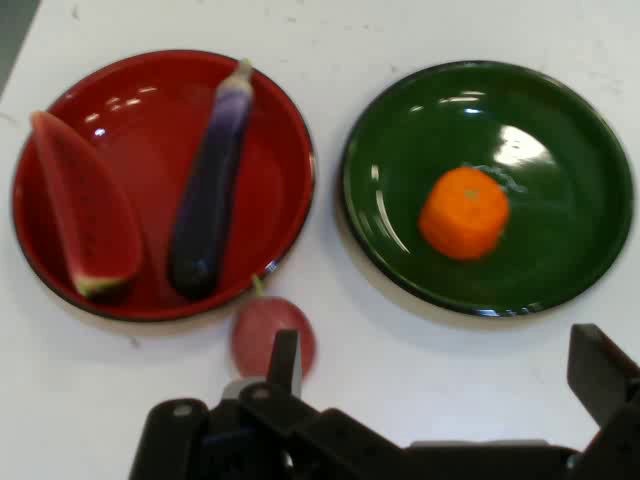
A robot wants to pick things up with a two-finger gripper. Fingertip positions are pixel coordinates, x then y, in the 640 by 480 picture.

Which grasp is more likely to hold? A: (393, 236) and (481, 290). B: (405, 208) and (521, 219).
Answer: B

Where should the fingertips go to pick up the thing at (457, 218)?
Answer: [[412, 201], [515, 236]]

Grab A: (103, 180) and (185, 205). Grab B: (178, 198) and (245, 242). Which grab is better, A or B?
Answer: B

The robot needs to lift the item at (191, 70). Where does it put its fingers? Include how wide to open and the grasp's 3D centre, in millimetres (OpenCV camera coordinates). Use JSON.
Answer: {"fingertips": [[174, 197], [254, 218]], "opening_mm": 71, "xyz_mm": [-88, -26, 497]}

